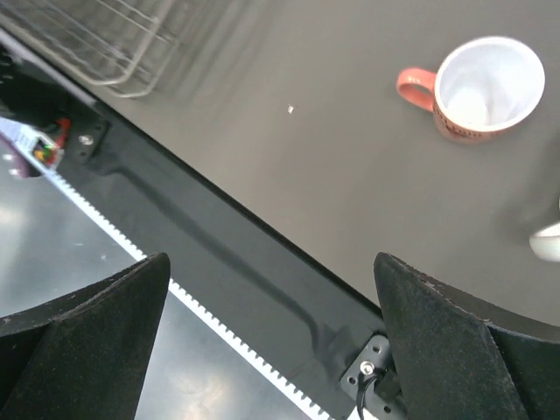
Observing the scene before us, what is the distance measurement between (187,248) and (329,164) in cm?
19.2

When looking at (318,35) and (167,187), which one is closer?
(318,35)

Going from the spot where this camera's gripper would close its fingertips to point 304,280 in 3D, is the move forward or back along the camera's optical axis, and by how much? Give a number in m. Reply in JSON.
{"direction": "forward", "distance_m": 0.214}

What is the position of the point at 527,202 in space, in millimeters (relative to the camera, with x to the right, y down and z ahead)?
(223, -9, 305)

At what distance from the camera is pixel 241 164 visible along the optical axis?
1.293ft

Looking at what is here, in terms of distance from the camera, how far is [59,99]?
0.456 metres

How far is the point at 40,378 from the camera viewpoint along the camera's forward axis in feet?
0.221

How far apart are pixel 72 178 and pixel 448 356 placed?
0.511 m

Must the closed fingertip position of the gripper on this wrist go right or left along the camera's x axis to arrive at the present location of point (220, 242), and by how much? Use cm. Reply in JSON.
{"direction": "left", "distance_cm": 6.5}

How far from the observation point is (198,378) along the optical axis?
394 millimetres

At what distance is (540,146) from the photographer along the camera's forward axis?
304 mm

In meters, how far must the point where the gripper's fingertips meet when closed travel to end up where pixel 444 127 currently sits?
0.208

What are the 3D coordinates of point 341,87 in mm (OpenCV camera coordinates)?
(65, -133, 362)

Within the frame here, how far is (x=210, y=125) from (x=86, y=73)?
0.208m

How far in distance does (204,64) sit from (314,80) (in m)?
0.142

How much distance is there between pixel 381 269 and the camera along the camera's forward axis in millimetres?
138

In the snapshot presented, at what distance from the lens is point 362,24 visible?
14.10 inches

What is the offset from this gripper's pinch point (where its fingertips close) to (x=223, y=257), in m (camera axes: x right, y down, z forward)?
(-0.061, 0.031, 0.243)

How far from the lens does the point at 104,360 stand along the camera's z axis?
92 mm

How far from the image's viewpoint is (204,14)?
1.372 ft

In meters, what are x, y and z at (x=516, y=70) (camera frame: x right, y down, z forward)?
(0.173, -0.104, 0.247)

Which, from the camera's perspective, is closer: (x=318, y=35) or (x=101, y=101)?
(x=318, y=35)

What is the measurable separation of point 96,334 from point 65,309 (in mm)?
10

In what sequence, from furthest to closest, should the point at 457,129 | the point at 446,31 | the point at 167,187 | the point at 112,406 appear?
the point at 167,187 → the point at 446,31 → the point at 457,129 → the point at 112,406

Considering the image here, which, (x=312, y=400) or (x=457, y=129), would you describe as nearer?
(x=457, y=129)

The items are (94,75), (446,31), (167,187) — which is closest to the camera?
(446,31)

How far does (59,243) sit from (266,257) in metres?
0.305
